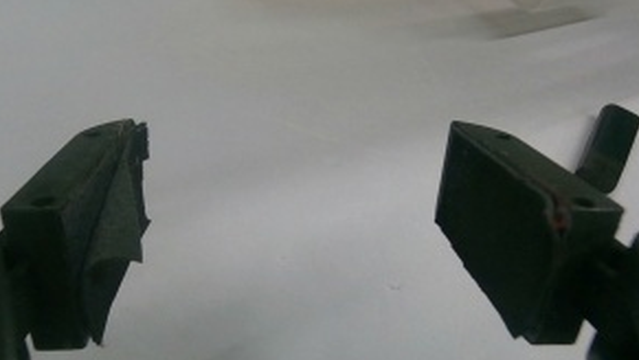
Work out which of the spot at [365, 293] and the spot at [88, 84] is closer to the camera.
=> spot at [365, 293]
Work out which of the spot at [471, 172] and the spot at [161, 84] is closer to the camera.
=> spot at [471, 172]
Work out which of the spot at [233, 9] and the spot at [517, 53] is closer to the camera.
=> spot at [233, 9]
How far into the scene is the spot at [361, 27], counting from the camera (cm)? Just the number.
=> 27.0
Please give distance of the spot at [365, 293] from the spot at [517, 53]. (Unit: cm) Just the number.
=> 20.3
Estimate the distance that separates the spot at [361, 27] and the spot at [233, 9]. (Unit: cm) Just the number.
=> 7.1
